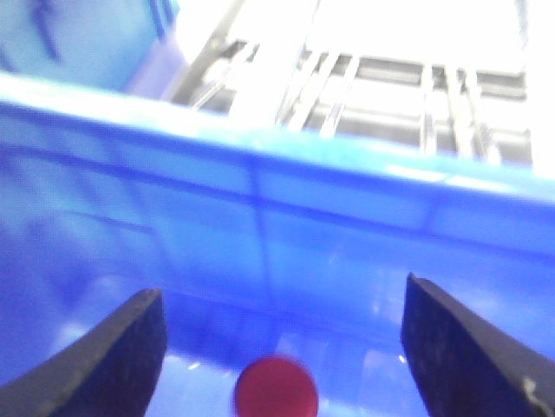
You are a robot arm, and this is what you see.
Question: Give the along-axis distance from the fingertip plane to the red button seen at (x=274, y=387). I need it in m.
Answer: 0.054m.

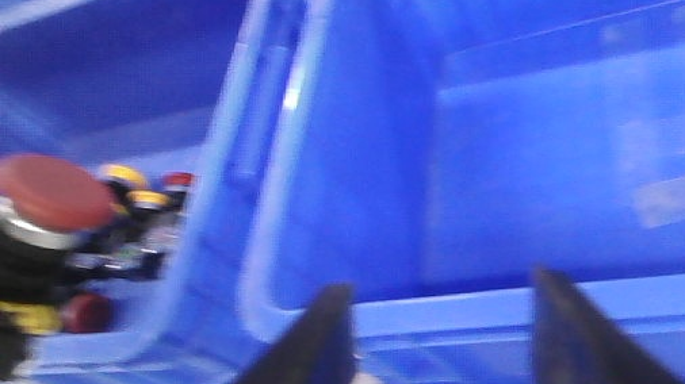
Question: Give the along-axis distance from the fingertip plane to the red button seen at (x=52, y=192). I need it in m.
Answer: 0.109m.

